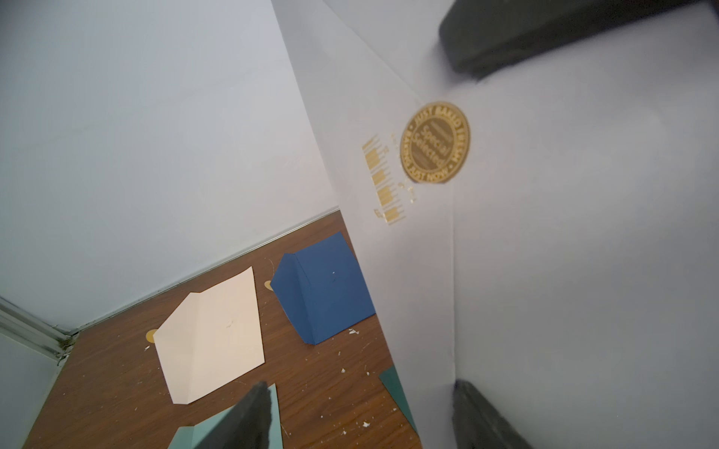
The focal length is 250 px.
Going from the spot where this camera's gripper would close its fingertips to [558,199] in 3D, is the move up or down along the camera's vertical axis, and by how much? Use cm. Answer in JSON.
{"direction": "up", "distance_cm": 6.1}

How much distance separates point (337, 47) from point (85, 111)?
1.690 ft

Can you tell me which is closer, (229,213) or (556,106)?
(556,106)

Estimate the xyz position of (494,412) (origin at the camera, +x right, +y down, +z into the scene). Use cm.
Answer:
(4.0, 4.7, 7.5)

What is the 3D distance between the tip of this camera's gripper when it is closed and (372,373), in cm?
24.1

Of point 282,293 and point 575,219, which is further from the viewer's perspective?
point 282,293

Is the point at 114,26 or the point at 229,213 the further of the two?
the point at 229,213

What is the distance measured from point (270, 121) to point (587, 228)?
1.734 feet

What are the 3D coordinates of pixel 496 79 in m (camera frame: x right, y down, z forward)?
(0.037, -0.042, 0.068)

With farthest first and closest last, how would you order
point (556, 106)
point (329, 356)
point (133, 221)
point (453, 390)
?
1. point (133, 221)
2. point (329, 356)
3. point (453, 390)
4. point (556, 106)

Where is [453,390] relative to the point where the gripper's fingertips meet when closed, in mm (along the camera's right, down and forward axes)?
(32, -4, -9)

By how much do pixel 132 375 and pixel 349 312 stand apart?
14.42 inches

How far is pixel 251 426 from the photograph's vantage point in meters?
0.07

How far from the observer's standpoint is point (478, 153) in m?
0.07

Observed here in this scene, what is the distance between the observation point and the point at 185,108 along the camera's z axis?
0.43 m

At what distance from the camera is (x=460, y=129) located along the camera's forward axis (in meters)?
0.08

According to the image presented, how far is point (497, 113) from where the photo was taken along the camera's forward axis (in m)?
0.07

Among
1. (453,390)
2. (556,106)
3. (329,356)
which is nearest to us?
(556,106)

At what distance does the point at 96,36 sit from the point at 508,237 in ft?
1.86

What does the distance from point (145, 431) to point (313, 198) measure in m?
0.46

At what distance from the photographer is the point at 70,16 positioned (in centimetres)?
33.8

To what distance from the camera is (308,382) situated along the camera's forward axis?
1.066 feet

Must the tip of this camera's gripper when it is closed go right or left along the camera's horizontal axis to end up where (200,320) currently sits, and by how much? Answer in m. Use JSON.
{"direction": "left", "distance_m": 0.286}

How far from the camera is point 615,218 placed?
57 mm

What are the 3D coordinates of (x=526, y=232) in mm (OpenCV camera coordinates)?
(45, -3, 68)

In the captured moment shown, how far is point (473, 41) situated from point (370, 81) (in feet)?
0.13

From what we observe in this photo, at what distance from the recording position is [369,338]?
0.35 meters
